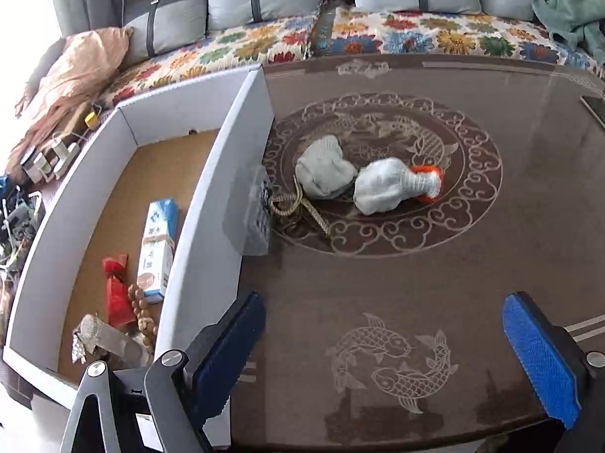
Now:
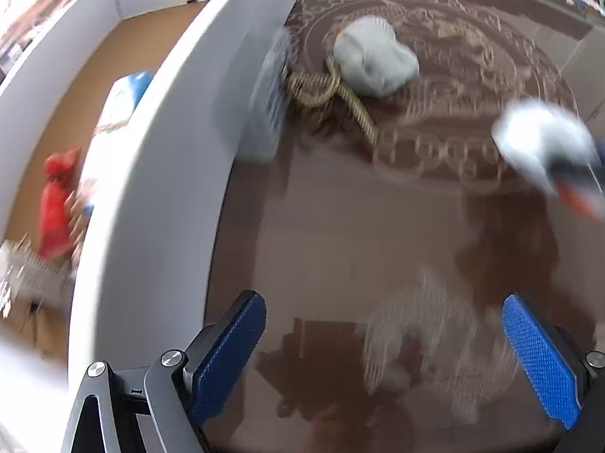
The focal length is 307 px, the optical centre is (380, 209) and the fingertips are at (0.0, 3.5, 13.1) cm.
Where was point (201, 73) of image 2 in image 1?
[213, 207]
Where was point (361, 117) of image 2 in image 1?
[319, 220]
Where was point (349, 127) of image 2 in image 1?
[314, 225]
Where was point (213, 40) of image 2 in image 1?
[216, 184]
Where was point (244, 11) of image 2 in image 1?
[233, 156]
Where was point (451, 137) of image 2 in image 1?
[385, 220]
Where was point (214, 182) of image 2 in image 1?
[231, 273]
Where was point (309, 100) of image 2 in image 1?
[284, 212]
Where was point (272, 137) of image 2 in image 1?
[264, 241]
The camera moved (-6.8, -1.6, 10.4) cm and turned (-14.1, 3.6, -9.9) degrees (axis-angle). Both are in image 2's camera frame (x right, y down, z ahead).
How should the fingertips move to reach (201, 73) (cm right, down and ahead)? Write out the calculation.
In image 1: (213, 207)
Lens distortion: too large to triangulate
Depth by eye ≈ 13.5 cm
Right of the camera ≈ -9.8 cm
Down from the camera ≈ -7.4 cm
From the fingertips = (right, down, depth) − fingertips = (-9.8, -7.4, 13.5) − (0.0, 3.5, 13.1) = (-9.8, -10.9, 0.4) cm
Between the fingers? no
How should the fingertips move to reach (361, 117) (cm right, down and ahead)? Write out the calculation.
In image 1: (319, 220)
Lens distortion: small
Corrected for the turn = (319, 220) rotated by (14.1, -3.6, 9.9) degrees = (302, 130)
Shift in x = 302 − 361 = -59 px
Pixels from centre = 302 − 380 = -78 px
Depth = (focal length × move right − pixels from centre × move ahead) / shift = (307 × (-6.8) − (-78) × 10.4) / (-59) = (-2087.6 − (-811.2)) / (-59) = -1276.4 / (-59) = 21.6 cm
Right of the camera ≈ -1.4 cm
Down from the camera ≈ -6.7 cm
From the fingertips = (right, down, depth) − fingertips = (-1.4, -6.7, 21.6) − (0.0, 3.5, 13.1) = (-1.4, -10.2, 8.5) cm
Between the fingers? no
